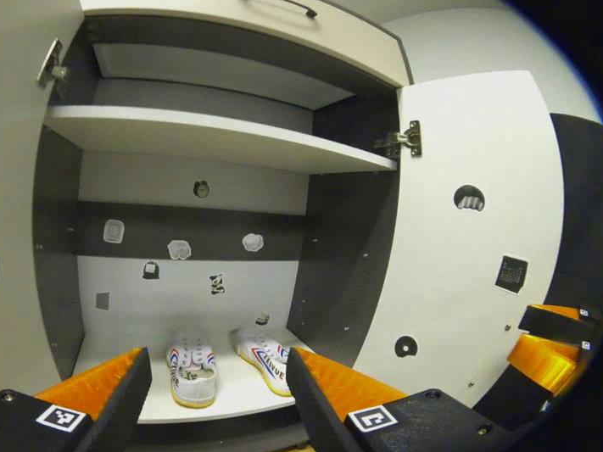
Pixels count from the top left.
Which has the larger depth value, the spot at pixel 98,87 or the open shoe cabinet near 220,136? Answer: The spot at pixel 98,87.
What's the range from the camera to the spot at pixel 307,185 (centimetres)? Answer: Approx. 58 centimetres.
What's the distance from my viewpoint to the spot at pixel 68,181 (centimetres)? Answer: Approx. 29 centimetres.
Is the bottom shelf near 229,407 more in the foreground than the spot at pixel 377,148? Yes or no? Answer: Yes.
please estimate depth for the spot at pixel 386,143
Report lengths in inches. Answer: Approx. 16 inches.
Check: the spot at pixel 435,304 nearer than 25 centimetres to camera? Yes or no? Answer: No.
